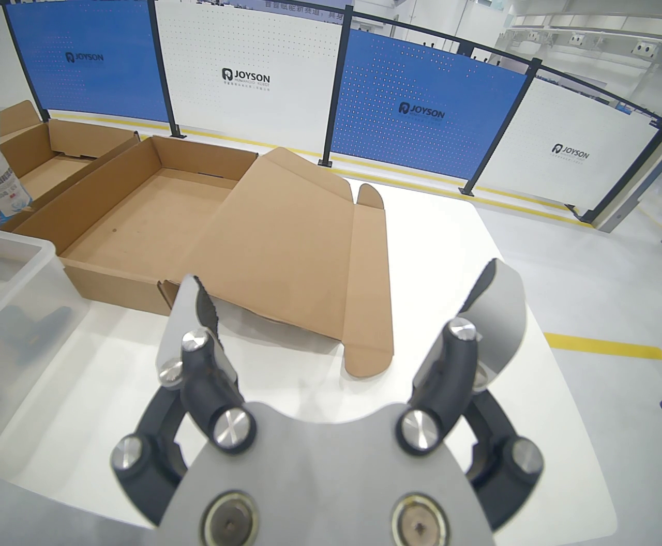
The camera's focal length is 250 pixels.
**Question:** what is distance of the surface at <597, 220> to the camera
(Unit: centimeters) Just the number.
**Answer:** 245.6

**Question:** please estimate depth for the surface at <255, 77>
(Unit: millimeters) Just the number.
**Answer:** 2018

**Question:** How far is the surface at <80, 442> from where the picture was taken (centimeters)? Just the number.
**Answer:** 19.4

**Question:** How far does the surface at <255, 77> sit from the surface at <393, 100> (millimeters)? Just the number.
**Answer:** 1183

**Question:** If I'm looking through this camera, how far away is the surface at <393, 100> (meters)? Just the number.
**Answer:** 2.035

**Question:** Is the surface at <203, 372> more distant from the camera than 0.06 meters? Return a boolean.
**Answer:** True

